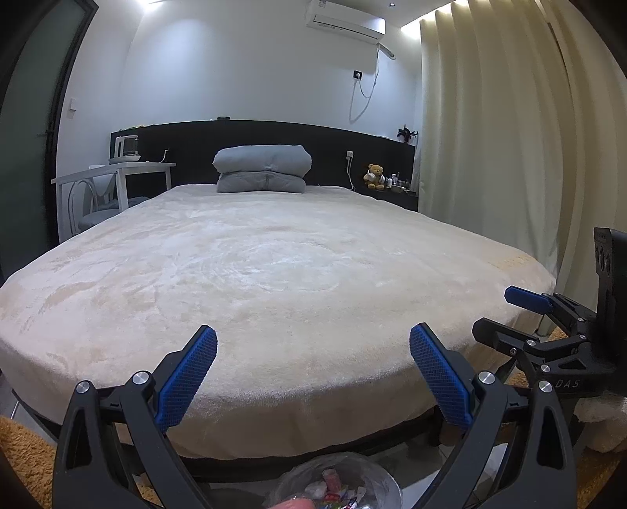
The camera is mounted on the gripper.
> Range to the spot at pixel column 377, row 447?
18.9 in
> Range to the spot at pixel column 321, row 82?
72.7 in
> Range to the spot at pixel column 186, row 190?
58.1 in
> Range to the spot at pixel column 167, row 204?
37.7 in
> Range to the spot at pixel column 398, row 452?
18.8 in
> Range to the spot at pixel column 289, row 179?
64.2 in
